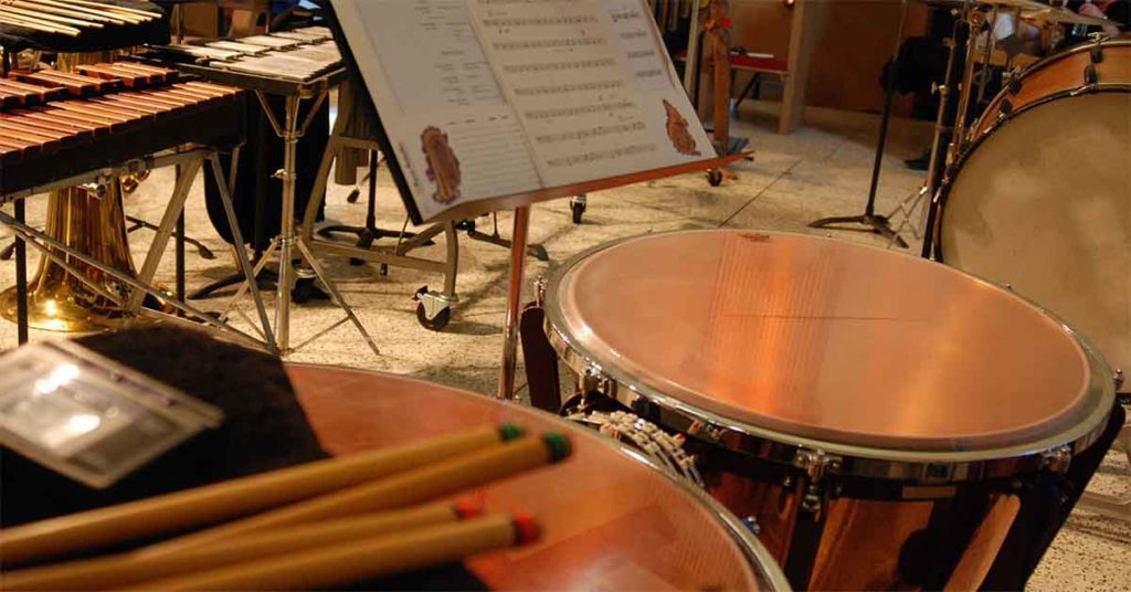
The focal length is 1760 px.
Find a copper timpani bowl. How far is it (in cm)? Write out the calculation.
Pixel: (826, 352)
Endpoints: (546, 303), (1111, 407)
Span in the image = √((1111 - 546)² + (407 - 303)²) = 574 px
Physical span ≈ 69.0 cm
Depth = focal length × physical span / span in the image = 1760 × 69.0 / 574 = 211.6 cm
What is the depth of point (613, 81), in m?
2.253
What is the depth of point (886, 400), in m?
2.012
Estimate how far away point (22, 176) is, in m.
2.431
